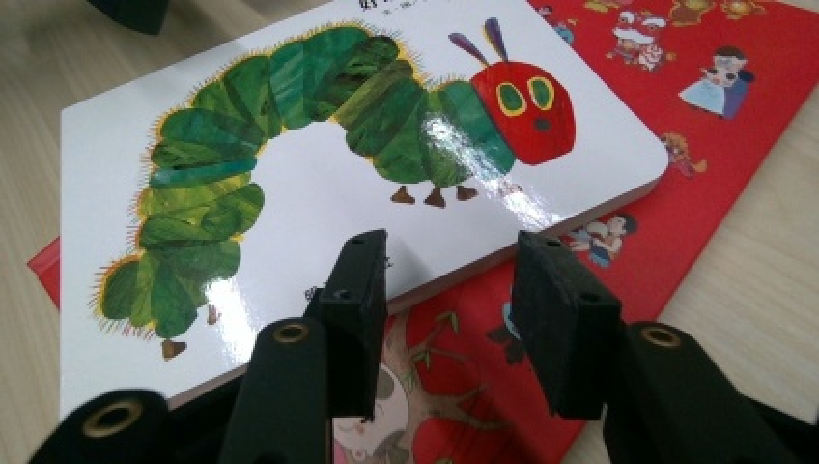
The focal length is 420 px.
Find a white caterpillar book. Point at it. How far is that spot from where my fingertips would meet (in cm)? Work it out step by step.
Where the fingertips would meet: at (442, 256), depth ≈ 11.2 cm
White caterpillar book: at (319, 182), depth ≈ 11.7 cm
Ahead = object depth - fingertip depth = 11.7 - 11.2 = 0.5 cm
Right of the fingertips ≈ -3.4 cm
Down from the fingertips ≈ -2.0 cm
Distance = √(ahead² + right² + down²) = √(0.5² + (-3.4)² + (-2.0)²) = 4.0 cm
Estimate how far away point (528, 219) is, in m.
0.10
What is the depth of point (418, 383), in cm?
11.2
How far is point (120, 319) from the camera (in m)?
0.10
